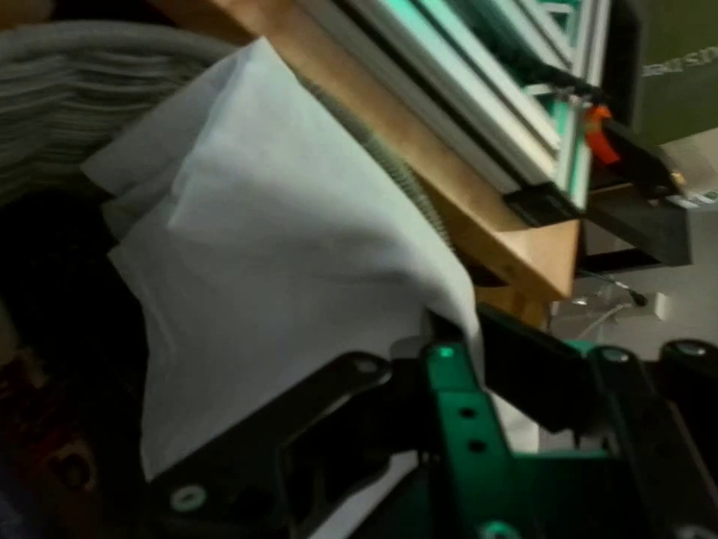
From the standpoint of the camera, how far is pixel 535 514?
7.4 centimetres

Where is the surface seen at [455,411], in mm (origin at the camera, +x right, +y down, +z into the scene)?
(17, 25, 97)

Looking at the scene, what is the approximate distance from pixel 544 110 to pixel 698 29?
0.86m

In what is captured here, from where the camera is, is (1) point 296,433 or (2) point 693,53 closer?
(1) point 296,433

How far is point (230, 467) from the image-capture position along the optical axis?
0.09 m

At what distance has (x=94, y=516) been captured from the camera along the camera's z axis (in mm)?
284

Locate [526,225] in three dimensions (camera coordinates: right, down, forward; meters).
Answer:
(0.114, -0.030, 0.374)

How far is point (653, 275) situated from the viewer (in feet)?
4.72

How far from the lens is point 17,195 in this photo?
0.29 meters

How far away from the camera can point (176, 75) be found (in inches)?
8.13

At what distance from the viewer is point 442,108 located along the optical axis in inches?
12.24

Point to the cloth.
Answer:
(280, 254)

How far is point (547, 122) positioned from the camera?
340 mm

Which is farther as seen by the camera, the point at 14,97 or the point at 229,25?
the point at 229,25

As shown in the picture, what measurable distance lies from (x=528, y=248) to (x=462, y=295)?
9.49 inches

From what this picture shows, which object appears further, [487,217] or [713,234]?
[713,234]

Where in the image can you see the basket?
(25, 97)
